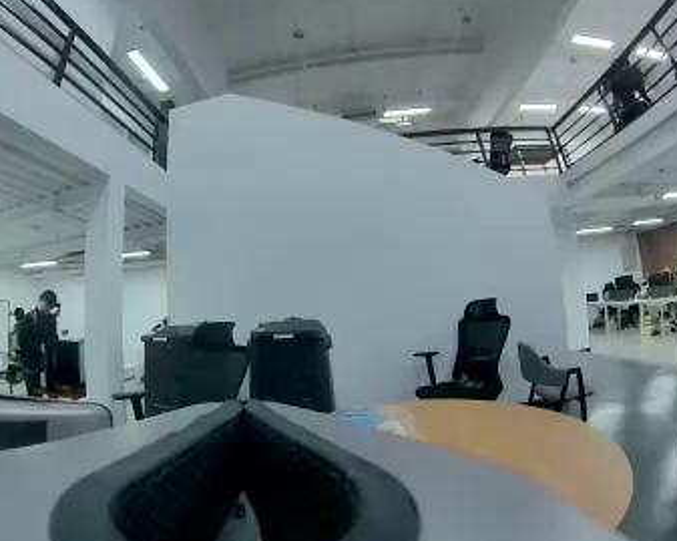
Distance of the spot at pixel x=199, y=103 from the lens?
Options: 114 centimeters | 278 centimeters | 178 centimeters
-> 278 centimeters
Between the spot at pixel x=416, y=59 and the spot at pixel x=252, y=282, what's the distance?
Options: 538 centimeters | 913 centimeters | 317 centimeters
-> 538 centimeters
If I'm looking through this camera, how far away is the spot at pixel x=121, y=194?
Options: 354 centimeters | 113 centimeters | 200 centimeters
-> 200 centimeters
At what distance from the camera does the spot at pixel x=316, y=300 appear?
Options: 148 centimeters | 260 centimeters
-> 260 centimeters
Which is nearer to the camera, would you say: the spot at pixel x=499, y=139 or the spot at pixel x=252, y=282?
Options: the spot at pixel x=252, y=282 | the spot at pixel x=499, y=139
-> the spot at pixel x=252, y=282
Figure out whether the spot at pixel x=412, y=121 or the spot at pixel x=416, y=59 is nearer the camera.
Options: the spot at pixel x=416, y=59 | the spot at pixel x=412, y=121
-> the spot at pixel x=416, y=59
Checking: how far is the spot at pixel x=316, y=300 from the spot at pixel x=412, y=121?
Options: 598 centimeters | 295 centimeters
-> 598 centimeters
